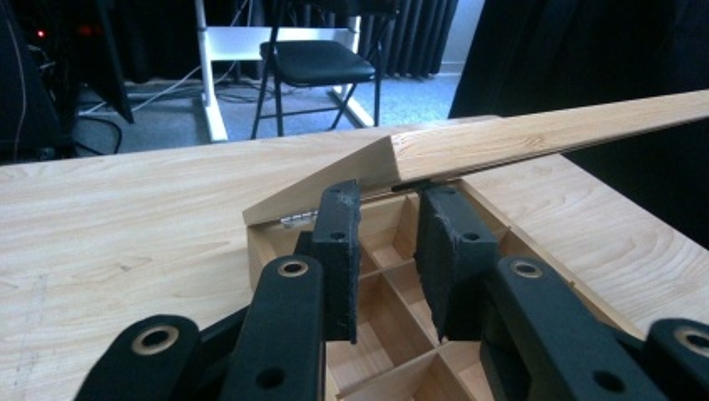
Is the point at (383,52) further away from the camera than the box wall seen at (260,243)? (Y/N)
Y
how far is the point at (191,30) from the box wall seen at (260,243) in real life
(in m) Number only.
2.01
Let me know the depth of the point at (94,97). (in m) Number only.
1.76
Is the point at (540,104) located more distant from the camera compared to the point at (156,124)? (Y/N)
N
How far apart are the point at (94,97) and the point at (156,124) in real space, point to point, in m? Number only.
0.39
